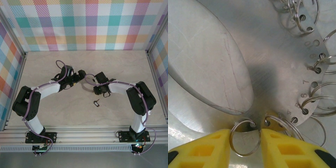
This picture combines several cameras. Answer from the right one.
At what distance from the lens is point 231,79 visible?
3.85 inches

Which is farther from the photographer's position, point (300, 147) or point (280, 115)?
point (280, 115)

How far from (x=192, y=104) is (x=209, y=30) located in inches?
2.20

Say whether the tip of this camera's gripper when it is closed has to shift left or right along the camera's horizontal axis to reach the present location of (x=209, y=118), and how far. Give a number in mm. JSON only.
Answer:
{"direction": "left", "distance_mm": 26}

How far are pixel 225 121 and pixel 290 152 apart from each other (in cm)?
4.7

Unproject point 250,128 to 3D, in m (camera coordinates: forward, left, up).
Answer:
(0.098, 0.001, -0.032)

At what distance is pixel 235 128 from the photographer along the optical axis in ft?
0.320

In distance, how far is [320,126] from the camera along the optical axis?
9.8 centimetres

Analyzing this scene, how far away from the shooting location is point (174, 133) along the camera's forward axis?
99 mm

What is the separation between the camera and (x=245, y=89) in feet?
0.320

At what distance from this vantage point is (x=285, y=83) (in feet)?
0.318

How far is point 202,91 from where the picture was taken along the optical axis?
9.8cm

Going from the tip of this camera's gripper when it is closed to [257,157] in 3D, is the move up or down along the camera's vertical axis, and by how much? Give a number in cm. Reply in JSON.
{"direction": "down", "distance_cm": 1.7}

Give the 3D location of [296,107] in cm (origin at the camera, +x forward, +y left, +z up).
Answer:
(9.7, -3.1, -1.7)

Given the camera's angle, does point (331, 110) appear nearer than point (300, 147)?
No

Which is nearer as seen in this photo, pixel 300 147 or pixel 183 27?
pixel 300 147

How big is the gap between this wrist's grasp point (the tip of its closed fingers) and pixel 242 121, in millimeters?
10

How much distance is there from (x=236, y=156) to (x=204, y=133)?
0.029 meters

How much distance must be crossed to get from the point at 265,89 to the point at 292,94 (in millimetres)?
19

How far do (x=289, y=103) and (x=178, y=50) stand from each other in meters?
0.089

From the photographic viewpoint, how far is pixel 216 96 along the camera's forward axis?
0.098 m

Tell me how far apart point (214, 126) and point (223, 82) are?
0.032 metres

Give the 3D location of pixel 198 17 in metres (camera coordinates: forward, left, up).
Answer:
(0.097, 0.039, 0.049)

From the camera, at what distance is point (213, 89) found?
0.098 metres

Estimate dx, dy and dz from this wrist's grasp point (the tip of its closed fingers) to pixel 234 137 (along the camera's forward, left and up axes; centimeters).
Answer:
(0.6, 0.8, -0.3)
